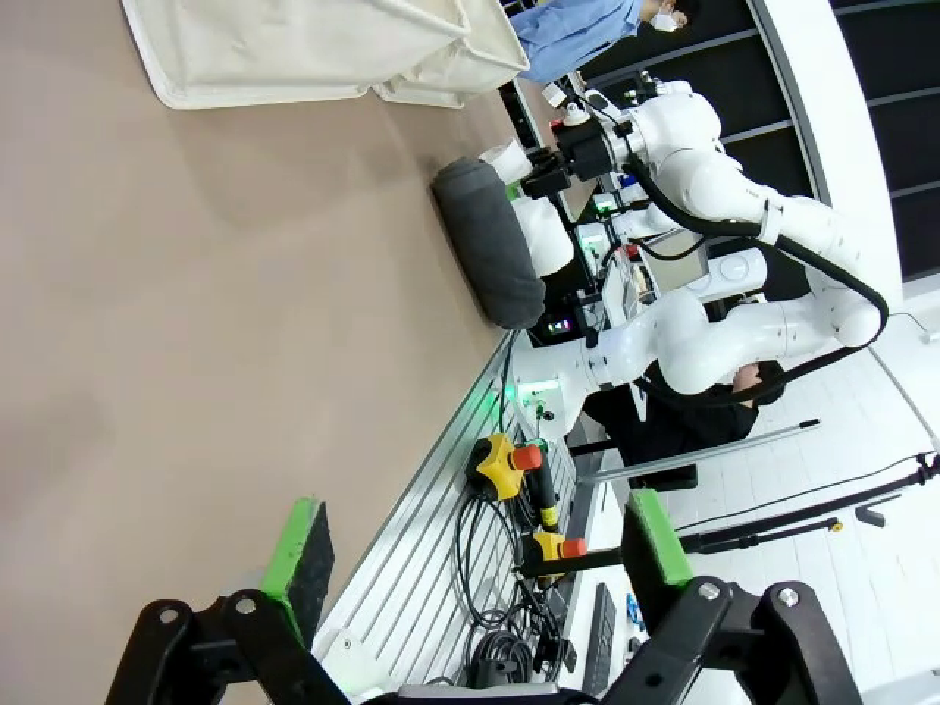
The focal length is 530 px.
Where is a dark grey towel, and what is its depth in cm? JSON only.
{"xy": [485, 231], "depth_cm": 58.5}
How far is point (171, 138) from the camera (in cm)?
27.5
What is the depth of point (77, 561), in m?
0.17
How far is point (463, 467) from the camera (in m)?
0.80
